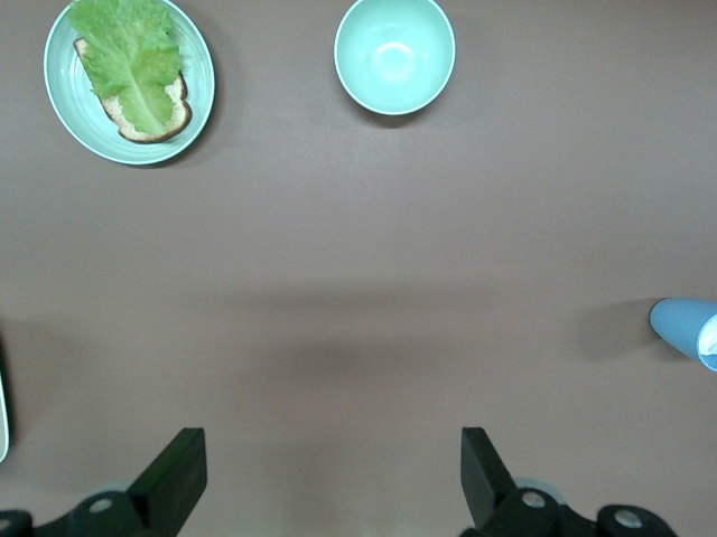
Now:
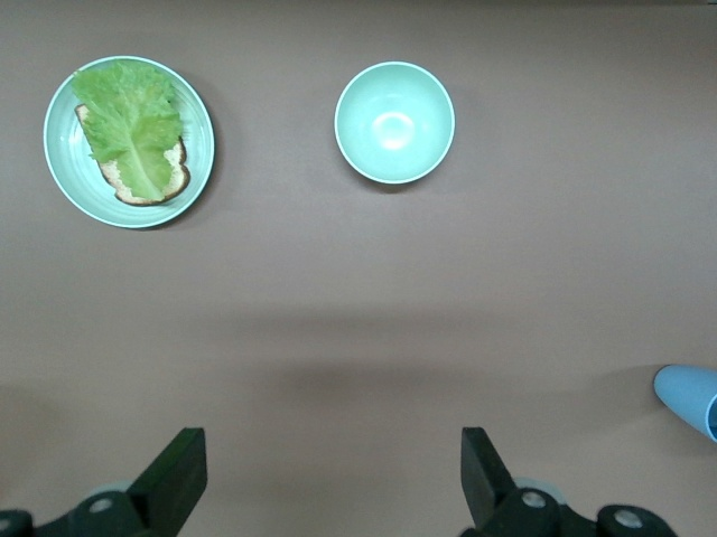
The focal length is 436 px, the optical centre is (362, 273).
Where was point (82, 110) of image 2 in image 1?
[80, 44]
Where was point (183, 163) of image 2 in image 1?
[184, 99]
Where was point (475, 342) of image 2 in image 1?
[475, 277]
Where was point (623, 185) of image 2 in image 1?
[627, 116]
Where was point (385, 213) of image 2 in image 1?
[387, 147]
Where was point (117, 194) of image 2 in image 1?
[120, 131]
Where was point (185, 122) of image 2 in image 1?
[184, 57]
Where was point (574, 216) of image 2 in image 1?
[576, 149]
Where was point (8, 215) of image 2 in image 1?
[15, 154]
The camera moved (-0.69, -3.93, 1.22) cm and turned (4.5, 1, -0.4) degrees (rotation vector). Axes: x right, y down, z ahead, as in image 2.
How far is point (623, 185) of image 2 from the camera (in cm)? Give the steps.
In image 1: (627, 116)
Lens distortion: small
With the camera's turn undone = (627, 116) rotated by (-4.5, -1, 0.4) degrees = (611, 157)
Disparity in y = 157 − 185 = -28 px
Pixels from centre = 157 − 273 = -116 px
Depth = (focal length × move down − pixels from centre × move ahead) / disparity = (436 × (-3.93) − (-116) × 1.22) / (-28) = (-1713.48 − (-141.52)) / (-28) = -1571.96 / (-28) = 56.1 cm
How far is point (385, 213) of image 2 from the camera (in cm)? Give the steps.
In image 1: (387, 147)
Lens distortion: small
With the camera's turn undone = (387, 147) rotated by (-4.5, -1, 0.4) degrees = (380, 184)
Disparity in y = 184 − 213 = -29 px
Pixels from centre = 184 − 273 = -89 px
Depth = (focal length × move down − pixels from centre × move ahead) / disparity = (436 × (-3.93) − (-89) × 1.22) / (-29) = (-1713.48 − (-108.58)) / (-29) = -1604.9 / (-29) = 55.3 cm
